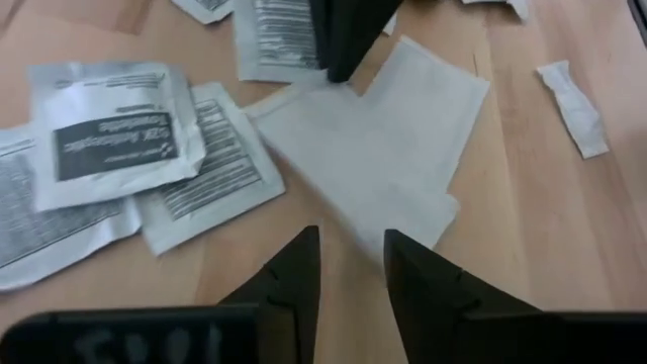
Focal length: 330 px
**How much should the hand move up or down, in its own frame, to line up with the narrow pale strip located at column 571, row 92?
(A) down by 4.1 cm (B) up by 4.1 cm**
(B)

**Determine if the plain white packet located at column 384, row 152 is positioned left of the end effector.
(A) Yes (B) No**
(B)

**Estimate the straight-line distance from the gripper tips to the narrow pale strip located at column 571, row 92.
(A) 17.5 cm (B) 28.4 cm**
(A)

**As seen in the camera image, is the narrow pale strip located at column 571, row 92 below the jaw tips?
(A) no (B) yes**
(A)

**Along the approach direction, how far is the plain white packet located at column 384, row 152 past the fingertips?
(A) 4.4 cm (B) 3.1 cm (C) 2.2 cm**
(A)

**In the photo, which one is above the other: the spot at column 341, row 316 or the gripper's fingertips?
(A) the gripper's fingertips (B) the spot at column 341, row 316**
(A)

